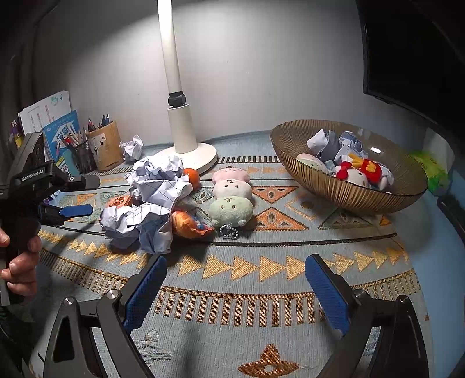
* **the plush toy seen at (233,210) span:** 5 centimeters
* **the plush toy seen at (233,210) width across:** 3 centimeters
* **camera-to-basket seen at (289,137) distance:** 31 centimeters
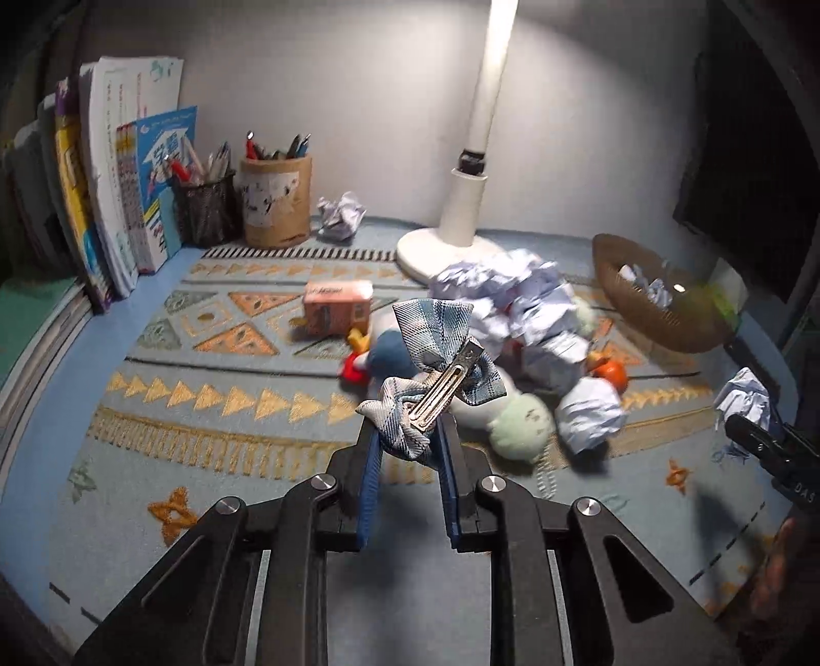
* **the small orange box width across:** 6 centimeters
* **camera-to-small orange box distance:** 26 centimeters
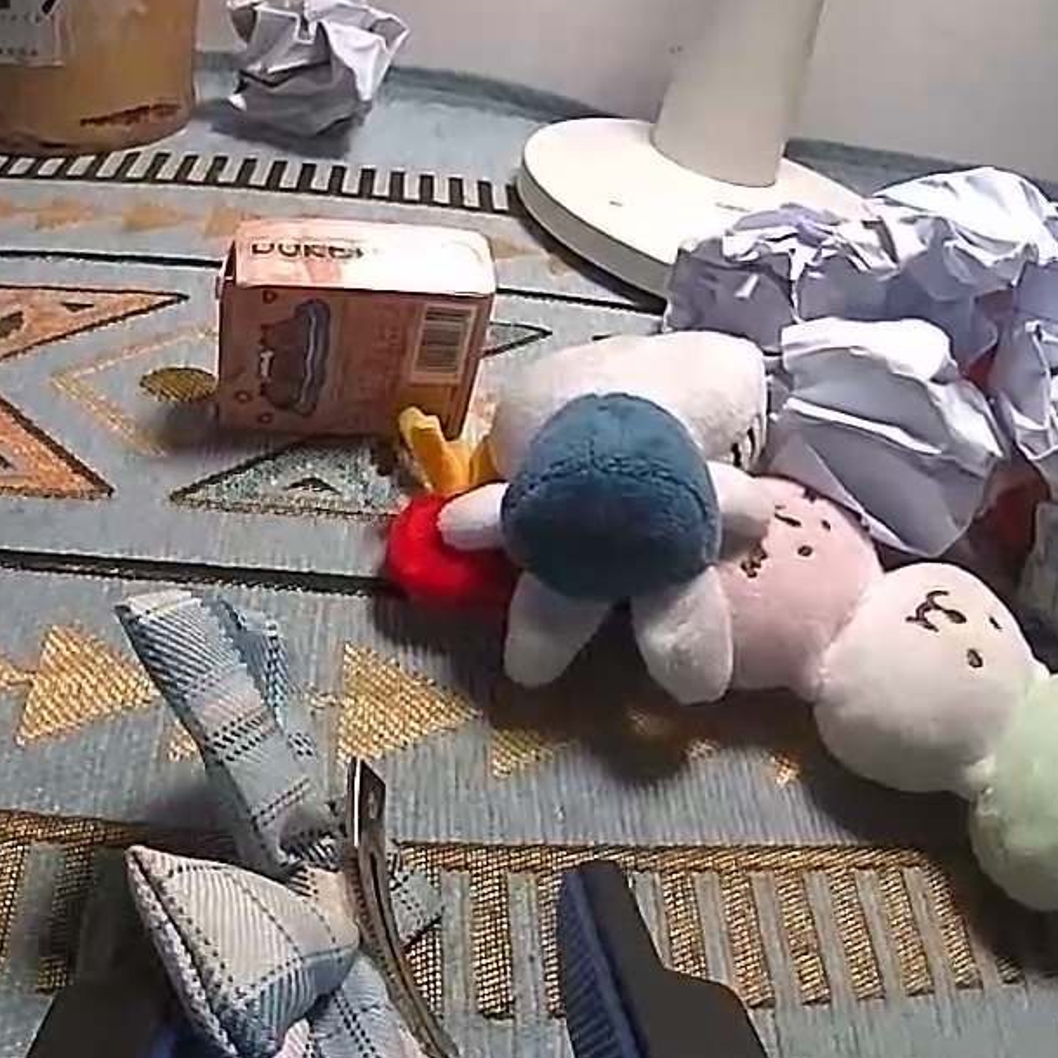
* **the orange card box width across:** 6 centimeters
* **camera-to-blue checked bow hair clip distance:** 9 centimeters
